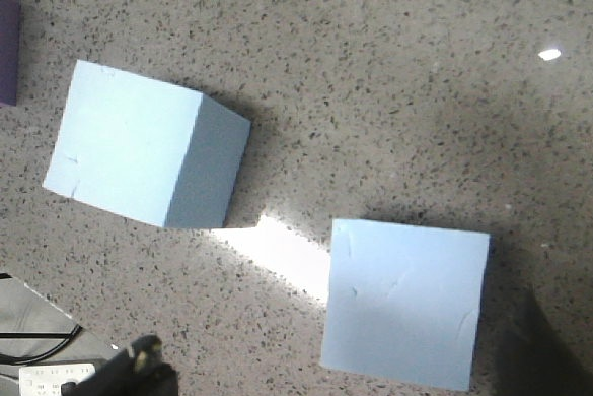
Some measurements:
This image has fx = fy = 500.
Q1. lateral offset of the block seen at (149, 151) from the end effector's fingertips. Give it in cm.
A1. Left: 7.6 cm.

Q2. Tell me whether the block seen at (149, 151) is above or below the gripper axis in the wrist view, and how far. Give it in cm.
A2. Up: 2.8 cm.

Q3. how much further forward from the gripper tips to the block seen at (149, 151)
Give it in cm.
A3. 11.0 cm.

